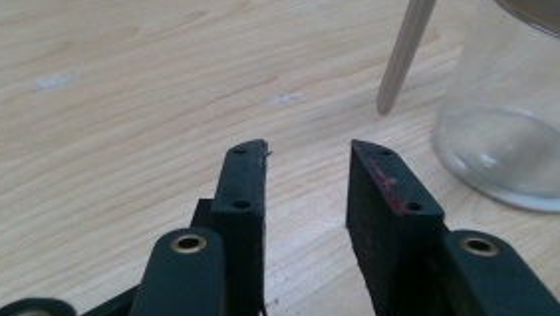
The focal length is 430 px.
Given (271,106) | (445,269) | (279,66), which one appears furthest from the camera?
(279,66)

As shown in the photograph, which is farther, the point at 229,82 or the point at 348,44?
the point at 348,44

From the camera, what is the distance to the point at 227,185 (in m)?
0.083

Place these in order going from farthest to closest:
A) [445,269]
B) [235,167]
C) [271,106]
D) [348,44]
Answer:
[348,44] > [271,106] > [235,167] > [445,269]

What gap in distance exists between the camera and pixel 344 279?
6.19 inches

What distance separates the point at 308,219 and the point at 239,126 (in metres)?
0.065

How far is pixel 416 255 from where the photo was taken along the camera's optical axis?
0.076 meters

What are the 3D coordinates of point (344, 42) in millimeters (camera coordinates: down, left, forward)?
(-76, -42, 283)

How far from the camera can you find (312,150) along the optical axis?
0.206 metres

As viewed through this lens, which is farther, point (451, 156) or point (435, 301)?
point (451, 156)

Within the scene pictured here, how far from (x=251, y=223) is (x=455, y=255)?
0.033 m

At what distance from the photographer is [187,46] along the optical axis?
0.266 m

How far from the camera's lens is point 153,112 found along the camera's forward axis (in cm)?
21.8

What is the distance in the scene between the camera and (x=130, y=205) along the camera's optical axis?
0.571ft

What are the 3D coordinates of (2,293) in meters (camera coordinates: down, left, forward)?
(0.046, 0.094, 0.143)

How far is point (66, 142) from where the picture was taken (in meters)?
0.198

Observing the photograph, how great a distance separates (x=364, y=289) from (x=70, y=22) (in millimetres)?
250

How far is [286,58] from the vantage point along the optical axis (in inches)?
10.38

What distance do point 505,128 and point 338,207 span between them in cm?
7.3

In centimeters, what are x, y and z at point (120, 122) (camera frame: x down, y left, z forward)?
(-1.8, 7.9, 21.0)

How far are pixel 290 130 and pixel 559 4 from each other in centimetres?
11.9

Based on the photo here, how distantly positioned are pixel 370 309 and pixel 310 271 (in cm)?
2.4

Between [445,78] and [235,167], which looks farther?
[445,78]
